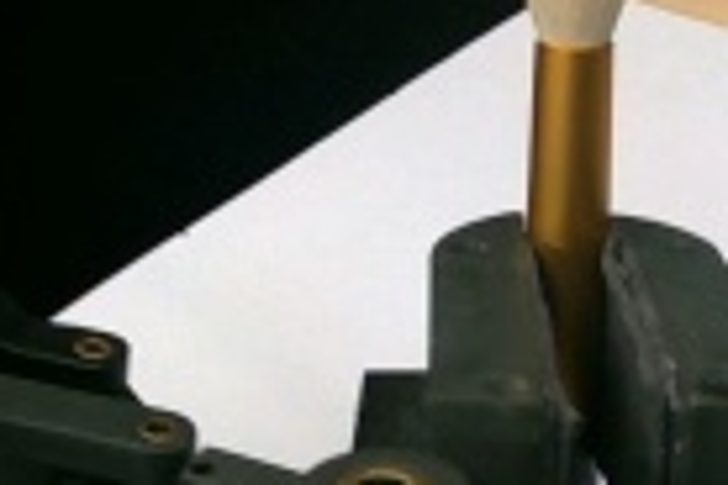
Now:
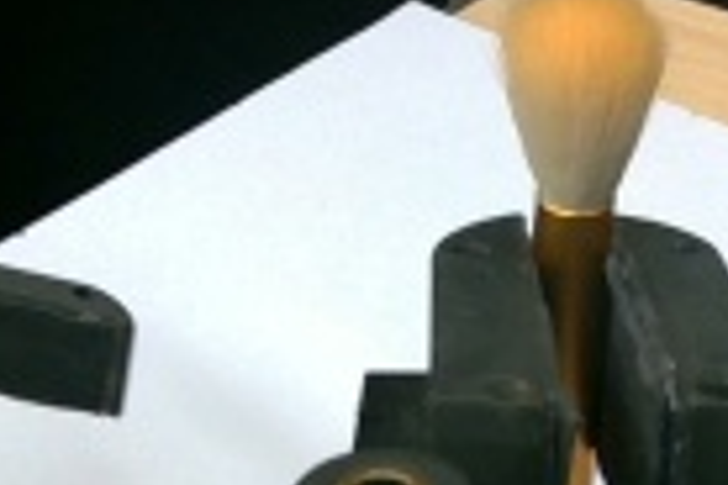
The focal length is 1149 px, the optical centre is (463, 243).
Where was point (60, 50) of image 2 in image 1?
[201, 60]
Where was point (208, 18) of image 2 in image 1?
[343, 22]
